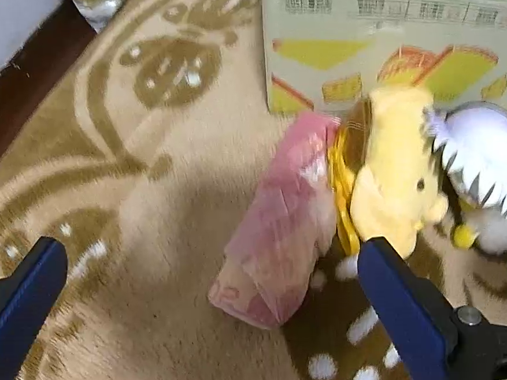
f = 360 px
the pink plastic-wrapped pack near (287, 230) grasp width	5.2 centimetres
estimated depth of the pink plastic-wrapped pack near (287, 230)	18.3 centimetres
